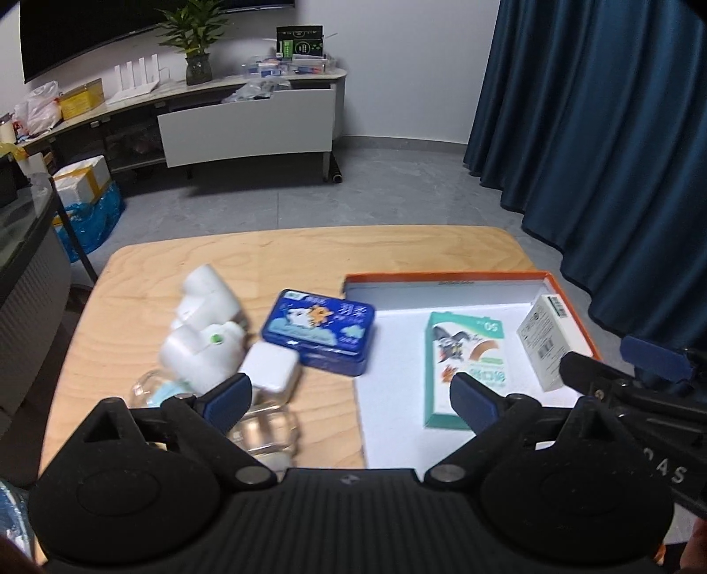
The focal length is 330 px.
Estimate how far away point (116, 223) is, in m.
1.024
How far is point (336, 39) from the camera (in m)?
1.078
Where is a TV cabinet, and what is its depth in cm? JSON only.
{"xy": [247, 119], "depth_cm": 90.9}
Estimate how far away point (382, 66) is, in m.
1.196
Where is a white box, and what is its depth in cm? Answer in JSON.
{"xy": [546, 339], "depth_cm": 26.8}
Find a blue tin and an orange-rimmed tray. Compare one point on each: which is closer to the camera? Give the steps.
Blue tin: at (320, 330), depth ≈ 26.6 cm
Orange-rimmed tray: at (446, 277), depth ≈ 30.4 cm
Comparison: 26.6 < 30.4
Closer to the camera: blue tin
